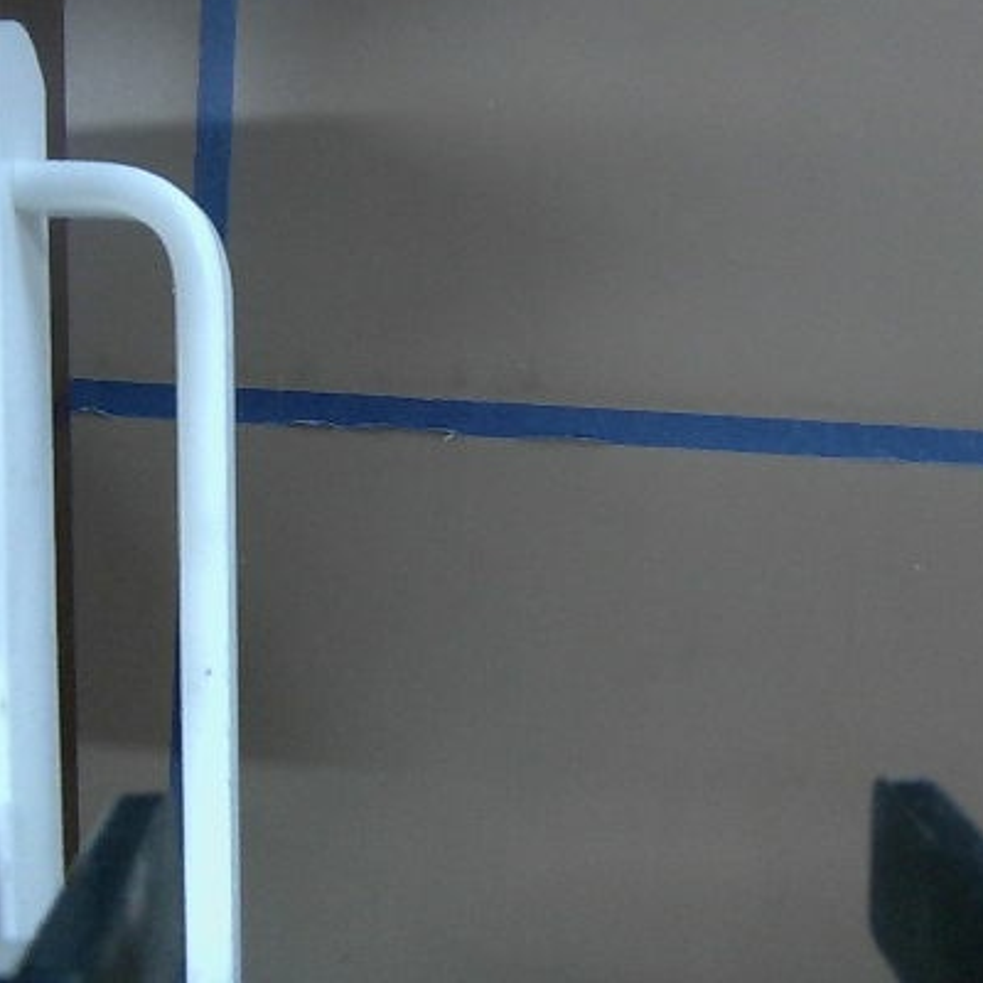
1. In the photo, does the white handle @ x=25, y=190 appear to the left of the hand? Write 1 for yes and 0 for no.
1
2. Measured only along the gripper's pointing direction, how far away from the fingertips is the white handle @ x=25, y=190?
The forward offset of the white handle @ x=25, y=190 from the gripper's fingertips along the approach axis is 1.5 cm.
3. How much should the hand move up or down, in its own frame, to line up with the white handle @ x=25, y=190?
The tool-frame vertical offset from the gripper line to the white handle @ x=25, y=190 comes out to 8.8 cm up.
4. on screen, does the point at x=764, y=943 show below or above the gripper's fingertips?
The point at x=764, y=943 appears below the gripper's fingertips in the image.
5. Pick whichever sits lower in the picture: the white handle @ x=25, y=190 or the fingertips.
In the picture, the fingertips appear lower than the white handle @ x=25, y=190.
